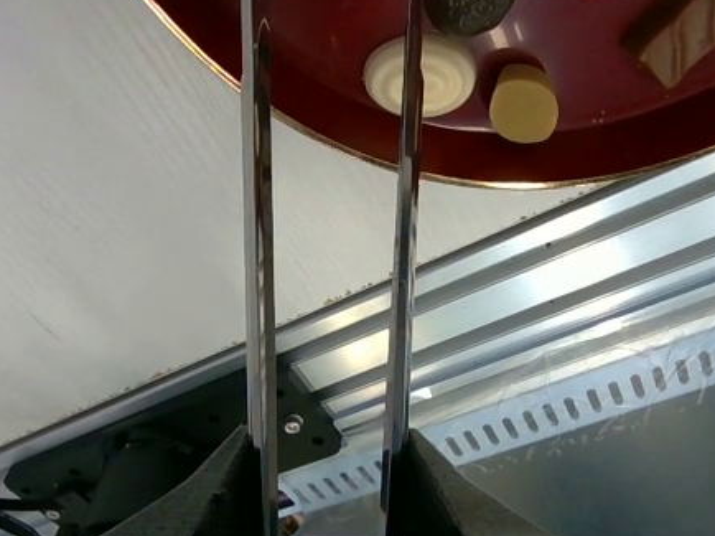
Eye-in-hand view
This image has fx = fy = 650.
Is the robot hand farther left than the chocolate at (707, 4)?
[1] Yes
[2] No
[1] Yes
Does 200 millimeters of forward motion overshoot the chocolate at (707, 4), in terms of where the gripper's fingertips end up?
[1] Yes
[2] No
[1] Yes
